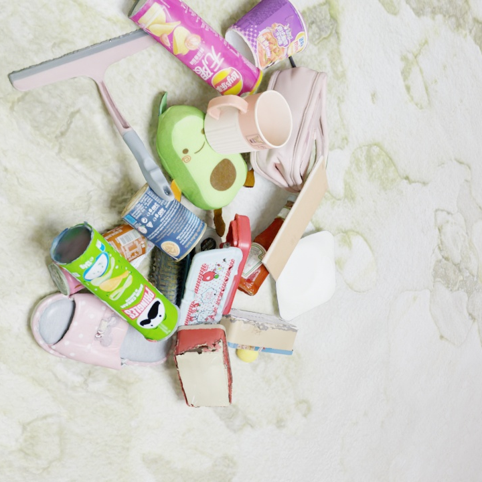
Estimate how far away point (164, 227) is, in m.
0.888
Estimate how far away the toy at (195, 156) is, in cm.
99.1
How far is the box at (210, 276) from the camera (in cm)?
101.2
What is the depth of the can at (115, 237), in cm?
93.3
